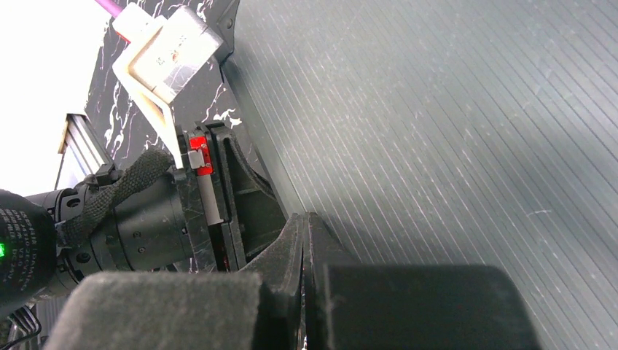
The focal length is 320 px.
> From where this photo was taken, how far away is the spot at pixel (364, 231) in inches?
Roughly 5.4 inches.
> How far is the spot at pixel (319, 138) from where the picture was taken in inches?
5.9 inches from the camera.
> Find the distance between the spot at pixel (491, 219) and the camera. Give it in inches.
It's 4.2 inches away.
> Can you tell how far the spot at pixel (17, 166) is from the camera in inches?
I'd say 23.6 inches.
